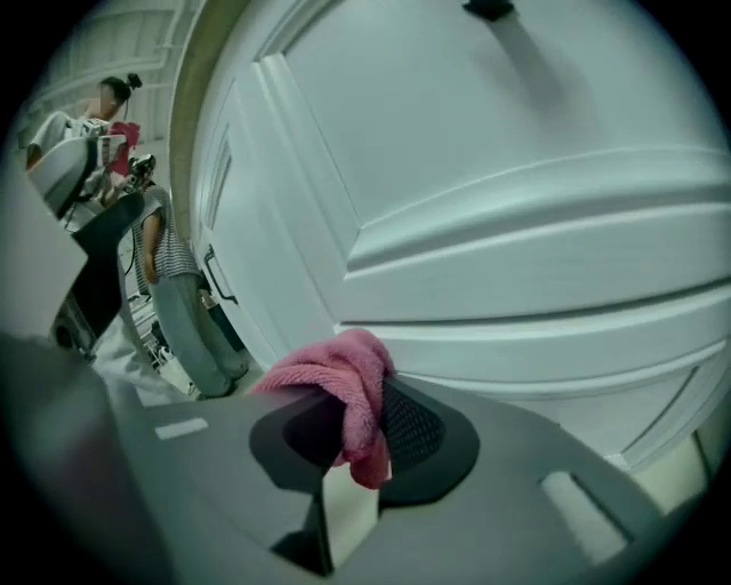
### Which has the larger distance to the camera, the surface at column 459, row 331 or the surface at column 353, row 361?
The surface at column 353, row 361 is farther.

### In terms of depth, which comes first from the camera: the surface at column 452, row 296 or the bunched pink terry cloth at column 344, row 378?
The surface at column 452, row 296 is the nearer one.

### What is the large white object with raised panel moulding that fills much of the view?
A panelled door

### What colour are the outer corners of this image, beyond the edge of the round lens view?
Black

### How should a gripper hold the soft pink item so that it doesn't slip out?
Pinch a thick, bunched fold of it firmly between the jaws.

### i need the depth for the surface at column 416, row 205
That's 6.2 centimeters.

